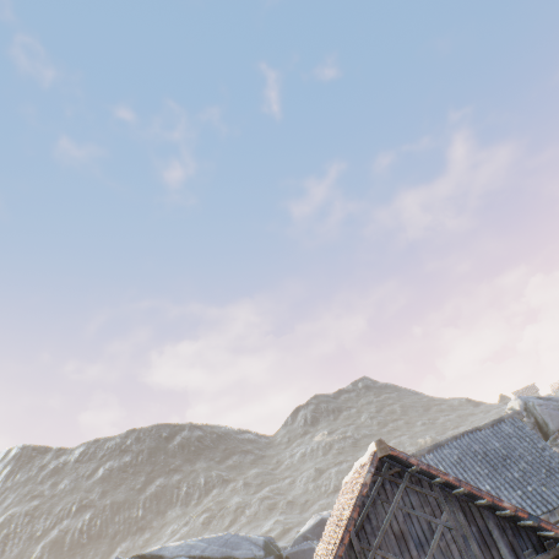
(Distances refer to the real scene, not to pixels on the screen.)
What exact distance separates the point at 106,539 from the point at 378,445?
90.0 m

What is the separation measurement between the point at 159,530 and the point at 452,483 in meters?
85.9

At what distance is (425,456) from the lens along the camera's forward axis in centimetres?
1423

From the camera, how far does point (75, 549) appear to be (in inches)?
2929

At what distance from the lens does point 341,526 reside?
25.0 ft

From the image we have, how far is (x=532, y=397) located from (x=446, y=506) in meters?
22.5

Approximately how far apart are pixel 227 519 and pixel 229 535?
48.4 meters

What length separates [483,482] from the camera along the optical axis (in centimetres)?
1251

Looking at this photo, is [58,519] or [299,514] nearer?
[299,514]

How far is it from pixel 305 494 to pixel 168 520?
29091 millimetres

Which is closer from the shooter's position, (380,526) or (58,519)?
(380,526)

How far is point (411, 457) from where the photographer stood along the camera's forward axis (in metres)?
7.36

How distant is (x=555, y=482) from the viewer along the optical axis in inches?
462

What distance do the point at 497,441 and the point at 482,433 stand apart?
2.12 feet

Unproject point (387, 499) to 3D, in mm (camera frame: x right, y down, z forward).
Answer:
(2252, 4528, 7566)

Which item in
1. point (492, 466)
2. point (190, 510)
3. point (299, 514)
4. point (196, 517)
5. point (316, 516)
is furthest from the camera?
point (190, 510)

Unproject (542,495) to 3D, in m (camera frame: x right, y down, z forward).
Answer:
(8.57, 7.07, 11.46)

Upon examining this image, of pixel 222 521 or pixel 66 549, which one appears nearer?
pixel 222 521

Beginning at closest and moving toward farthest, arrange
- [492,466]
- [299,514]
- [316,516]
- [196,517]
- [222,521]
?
[492,466]
[316,516]
[299,514]
[222,521]
[196,517]

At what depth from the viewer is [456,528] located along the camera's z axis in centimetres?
714

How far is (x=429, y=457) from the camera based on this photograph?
14068 mm

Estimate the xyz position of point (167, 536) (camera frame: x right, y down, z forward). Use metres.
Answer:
(-19.81, 47.05, 71.55)

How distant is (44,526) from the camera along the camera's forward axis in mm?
80762
